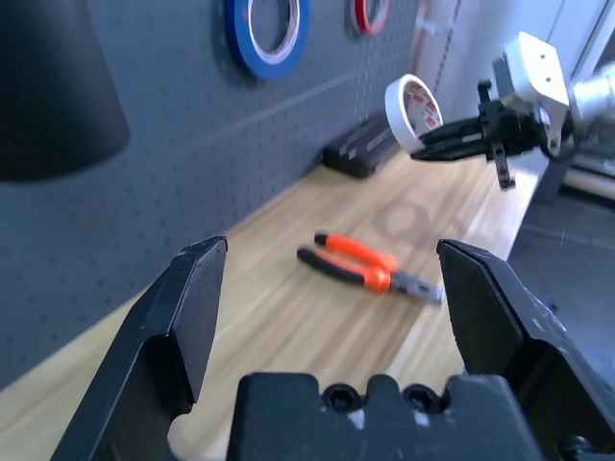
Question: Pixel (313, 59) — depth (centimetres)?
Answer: Depth: 46.1 cm.

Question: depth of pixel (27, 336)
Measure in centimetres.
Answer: 28.2 cm, roughly.

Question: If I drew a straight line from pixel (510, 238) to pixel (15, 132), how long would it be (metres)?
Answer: Close to 0.490 m.

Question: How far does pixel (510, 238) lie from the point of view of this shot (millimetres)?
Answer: It's roughly 470 mm from the lens.

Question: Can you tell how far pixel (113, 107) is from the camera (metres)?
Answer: Maybe 0.177 m.

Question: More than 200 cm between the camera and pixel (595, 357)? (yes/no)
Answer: No.

